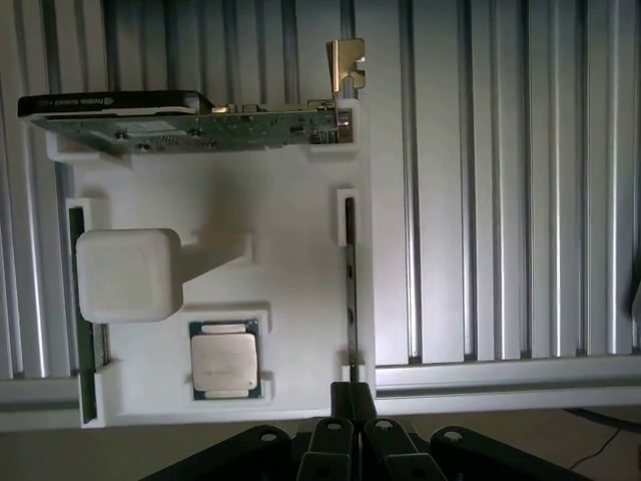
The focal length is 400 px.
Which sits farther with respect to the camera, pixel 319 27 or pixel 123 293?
pixel 319 27

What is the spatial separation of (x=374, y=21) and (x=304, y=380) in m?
0.24

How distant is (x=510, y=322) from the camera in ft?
0.90

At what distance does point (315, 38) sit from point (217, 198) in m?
0.12

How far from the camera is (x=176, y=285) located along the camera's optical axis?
0.419 feet

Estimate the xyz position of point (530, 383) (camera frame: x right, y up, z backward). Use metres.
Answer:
(0.151, -0.099, -0.279)

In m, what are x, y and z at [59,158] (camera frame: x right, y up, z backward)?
(-0.148, 0.049, -0.222)

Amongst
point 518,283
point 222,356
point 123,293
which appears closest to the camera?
point 123,293

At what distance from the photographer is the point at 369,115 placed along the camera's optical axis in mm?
264

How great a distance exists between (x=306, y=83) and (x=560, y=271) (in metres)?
0.22

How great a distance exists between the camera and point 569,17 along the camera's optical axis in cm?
26.0

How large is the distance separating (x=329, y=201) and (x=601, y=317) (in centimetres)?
20.8

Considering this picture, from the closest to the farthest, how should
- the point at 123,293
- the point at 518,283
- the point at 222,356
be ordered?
the point at 123,293, the point at 222,356, the point at 518,283

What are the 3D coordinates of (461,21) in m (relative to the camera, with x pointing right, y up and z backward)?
(0.094, 0.149, -0.260)

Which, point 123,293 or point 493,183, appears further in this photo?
point 493,183

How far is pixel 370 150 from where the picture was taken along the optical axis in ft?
0.87

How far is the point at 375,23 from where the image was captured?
0.26 metres

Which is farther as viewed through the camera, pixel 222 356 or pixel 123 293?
pixel 222 356

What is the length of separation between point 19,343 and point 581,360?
0.39 meters

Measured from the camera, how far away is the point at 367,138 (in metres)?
0.26

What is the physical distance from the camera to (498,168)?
0.878ft

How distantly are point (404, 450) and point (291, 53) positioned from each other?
0.808 ft

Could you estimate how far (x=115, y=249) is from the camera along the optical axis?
0.12 metres
